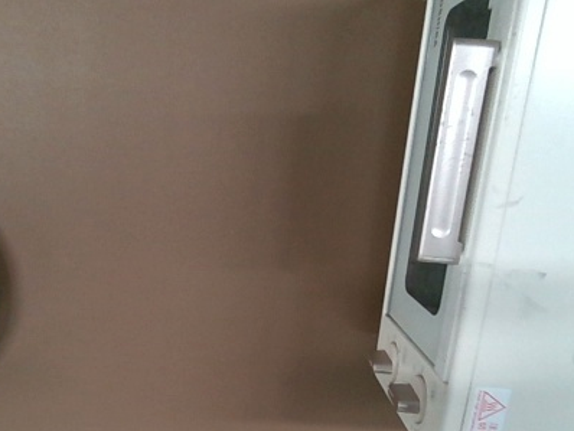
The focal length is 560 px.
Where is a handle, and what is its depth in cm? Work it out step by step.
Pixel: (473, 55)
Endpoints: (436, 261), (475, 39)
Span in the image = √((475 − 436)² + (261 − 39)²) = 225 px
Real span ≈ 13.3 cm
Depth = focal length × real span / span in the image = 560 × 13.3 / 225 = 33.1 cm
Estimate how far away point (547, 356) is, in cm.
35.1
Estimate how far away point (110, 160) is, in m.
0.525
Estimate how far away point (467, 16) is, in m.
0.379
